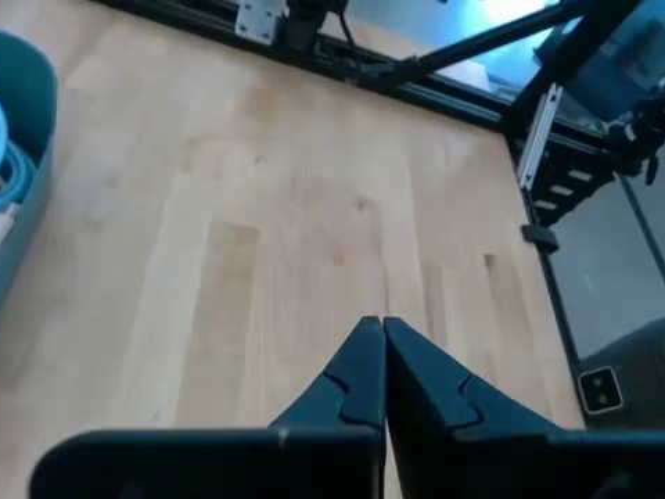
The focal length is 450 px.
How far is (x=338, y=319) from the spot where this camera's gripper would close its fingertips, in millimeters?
336

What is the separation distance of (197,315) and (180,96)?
277 mm

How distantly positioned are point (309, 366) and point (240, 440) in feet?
1.252

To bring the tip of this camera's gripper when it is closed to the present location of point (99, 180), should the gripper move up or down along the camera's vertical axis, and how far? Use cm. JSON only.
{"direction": "up", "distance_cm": 8.6}

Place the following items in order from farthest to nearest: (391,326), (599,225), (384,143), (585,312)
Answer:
(599,225) > (585,312) > (384,143) > (391,326)

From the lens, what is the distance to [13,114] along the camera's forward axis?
1.236 feet

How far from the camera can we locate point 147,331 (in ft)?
1.224

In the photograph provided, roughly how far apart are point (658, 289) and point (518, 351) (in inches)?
85.17

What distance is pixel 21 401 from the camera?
31.8 centimetres

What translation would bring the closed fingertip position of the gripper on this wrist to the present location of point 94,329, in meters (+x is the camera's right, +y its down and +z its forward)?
(-0.202, 0.044, 0.251)

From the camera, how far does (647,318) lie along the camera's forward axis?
2.008 metres

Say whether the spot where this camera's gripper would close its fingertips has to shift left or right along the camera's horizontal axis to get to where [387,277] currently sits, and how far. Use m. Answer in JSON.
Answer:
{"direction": "right", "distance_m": 0.048}

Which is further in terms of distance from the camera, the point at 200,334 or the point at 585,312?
the point at 585,312

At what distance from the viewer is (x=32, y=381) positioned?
1.071 feet

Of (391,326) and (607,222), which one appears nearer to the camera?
(391,326)

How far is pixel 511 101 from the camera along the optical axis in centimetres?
72.5

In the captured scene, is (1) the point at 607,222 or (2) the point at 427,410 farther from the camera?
(1) the point at 607,222

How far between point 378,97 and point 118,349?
1.615 feet

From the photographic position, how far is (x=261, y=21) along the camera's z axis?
61.3 centimetres

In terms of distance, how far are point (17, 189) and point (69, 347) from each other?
12.5 centimetres

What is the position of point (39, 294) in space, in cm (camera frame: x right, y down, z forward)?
(-23.5, 3.6, 35.9)

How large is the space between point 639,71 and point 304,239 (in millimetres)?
2555

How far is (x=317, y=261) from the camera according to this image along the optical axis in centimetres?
47.0

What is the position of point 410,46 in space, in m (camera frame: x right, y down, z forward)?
(0.134, -0.347, 0.767)

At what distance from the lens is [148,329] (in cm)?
37.5

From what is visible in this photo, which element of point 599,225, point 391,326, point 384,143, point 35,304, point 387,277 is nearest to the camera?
point 391,326

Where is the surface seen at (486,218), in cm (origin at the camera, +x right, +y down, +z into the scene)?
(20.8, -4.2, 60.2)
